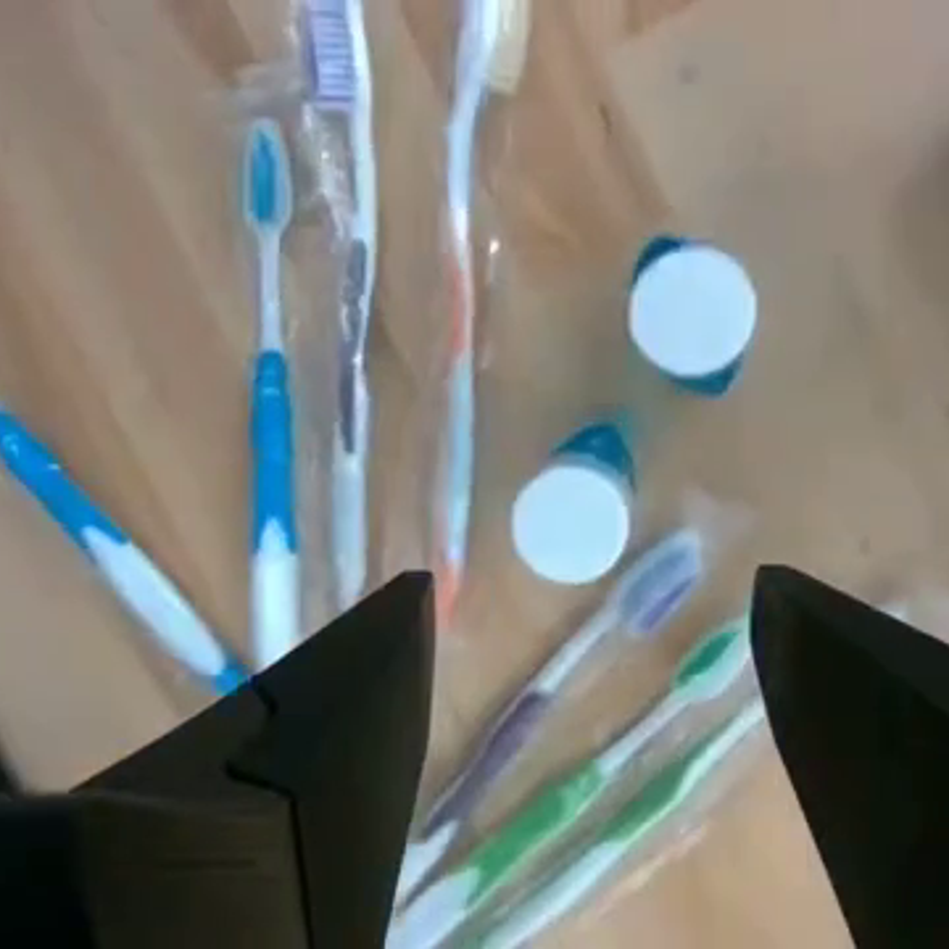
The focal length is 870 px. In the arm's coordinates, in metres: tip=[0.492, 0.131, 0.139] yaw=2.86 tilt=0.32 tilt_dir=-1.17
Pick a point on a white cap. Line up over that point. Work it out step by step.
White cap: at (570, 523)
Where the gripper would land: (669, 477)
Error right in the image ≈ -0.014 m
Error up in the image ≈ 0.002 m
Image right, in the arm's axes = (cos(yaw), sin(yaw)) = (cos(2.86), sin(2.86)) = (-0.961, 0.278)
Image up, in the arm's axes = (-sin(yaw), cos(yaw)) = (-0.278, -0.961)
Move = error right × image right + error up × image up = -0.014 × (-0.961, 0.278) + 0.002 × (-0.278, -0.961) = (0.013, -0.006) m
Target = tip + move = (0.492, 0.131) + (0.013, -0.006) = (0.505, 0.125) m
Length of the move = √(0.013² + (-0.006)²) = 0.014 m
Lined up before moving (within 0.02 m)? 0.014 < 0.02, so yes
